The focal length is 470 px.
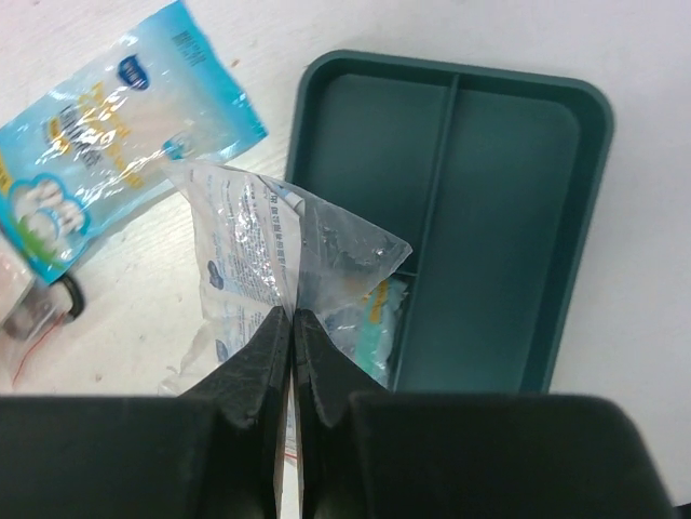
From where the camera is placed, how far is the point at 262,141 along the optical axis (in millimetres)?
273

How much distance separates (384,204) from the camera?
274 millimetres

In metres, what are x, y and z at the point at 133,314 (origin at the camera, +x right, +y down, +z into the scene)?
(-0.137, 0.035, 0.291)

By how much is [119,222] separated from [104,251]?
22 mm

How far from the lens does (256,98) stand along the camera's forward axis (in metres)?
0.270

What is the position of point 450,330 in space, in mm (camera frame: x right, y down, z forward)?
(61, 41, 281)

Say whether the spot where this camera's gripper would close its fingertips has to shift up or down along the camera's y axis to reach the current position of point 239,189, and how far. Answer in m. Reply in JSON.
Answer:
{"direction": "up", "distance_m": 0.041}

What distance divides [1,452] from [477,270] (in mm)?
267

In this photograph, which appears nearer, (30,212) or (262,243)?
(262,243)

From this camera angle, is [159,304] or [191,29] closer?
[191,29]

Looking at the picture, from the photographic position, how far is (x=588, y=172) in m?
0.258

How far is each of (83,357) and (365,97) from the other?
245 mm

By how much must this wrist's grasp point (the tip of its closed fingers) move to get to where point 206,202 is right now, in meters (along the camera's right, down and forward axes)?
(-0.031, -0.038, 0.011)

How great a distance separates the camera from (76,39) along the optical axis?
270 millimetres

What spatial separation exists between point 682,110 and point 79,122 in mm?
331

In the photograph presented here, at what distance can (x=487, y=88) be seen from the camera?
0.845ft

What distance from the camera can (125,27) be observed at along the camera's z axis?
0.268 meters

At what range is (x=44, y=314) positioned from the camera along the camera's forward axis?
11.48 inches

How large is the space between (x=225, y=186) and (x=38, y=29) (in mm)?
222

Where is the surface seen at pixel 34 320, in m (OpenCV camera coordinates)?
(-0.208, 0.041, 0.292)

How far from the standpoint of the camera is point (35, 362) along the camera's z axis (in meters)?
0.299

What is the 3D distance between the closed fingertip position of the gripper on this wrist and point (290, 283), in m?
0.010

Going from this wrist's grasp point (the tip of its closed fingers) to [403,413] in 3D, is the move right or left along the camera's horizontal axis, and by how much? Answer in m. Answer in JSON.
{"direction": "right", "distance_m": 0.022}

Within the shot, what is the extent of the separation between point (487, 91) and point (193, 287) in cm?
20.5

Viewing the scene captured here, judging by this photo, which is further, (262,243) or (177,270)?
(177,270)
